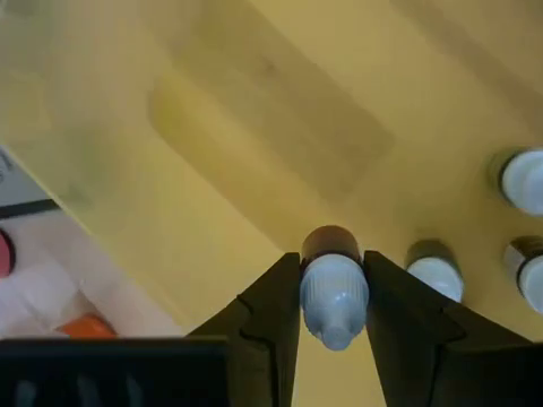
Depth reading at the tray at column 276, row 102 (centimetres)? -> 15.4
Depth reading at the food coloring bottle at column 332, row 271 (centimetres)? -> 8.6
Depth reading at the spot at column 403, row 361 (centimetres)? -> 7.3
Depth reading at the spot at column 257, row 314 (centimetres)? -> 6.9
